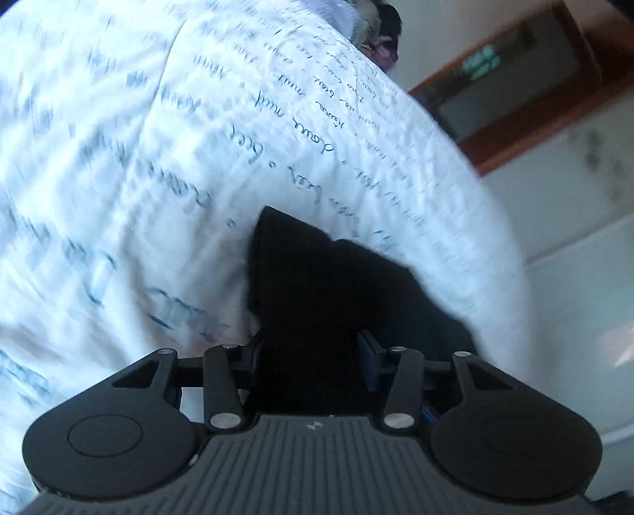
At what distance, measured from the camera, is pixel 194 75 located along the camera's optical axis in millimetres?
188

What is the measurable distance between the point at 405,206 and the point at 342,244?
153 millimetres

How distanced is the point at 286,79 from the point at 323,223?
0.180 metres

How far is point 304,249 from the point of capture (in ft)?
0.592

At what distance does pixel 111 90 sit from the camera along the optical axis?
136mm

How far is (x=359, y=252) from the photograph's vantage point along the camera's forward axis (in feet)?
0.683

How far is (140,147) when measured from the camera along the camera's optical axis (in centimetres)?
14.2

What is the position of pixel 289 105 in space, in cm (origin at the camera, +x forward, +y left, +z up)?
(25.2, 2.1, 15.3)

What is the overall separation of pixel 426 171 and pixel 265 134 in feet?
0.996

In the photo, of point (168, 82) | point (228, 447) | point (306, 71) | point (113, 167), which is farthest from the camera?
point (306, 71)

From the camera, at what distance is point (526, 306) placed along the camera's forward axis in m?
0.594

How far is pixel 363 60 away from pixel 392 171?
350 millimetres

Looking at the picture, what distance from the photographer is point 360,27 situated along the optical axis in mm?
1462

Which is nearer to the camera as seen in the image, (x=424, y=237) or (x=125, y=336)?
(x=125, y=336)

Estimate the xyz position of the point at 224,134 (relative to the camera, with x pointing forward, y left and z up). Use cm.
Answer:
(18.7, 6.2, 9.3)

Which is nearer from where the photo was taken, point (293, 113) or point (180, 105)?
point (180, 105)

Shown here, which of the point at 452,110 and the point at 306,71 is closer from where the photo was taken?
the point at 306,71

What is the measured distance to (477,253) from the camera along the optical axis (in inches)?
17.60

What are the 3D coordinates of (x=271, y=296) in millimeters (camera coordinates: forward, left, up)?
(154, 21, -17)

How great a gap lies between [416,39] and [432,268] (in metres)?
2.462

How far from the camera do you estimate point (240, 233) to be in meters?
0.168

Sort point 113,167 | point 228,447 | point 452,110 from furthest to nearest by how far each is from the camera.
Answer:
point 452,110, point 113,167, point 228,447

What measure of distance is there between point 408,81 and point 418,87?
10.6 centimetres
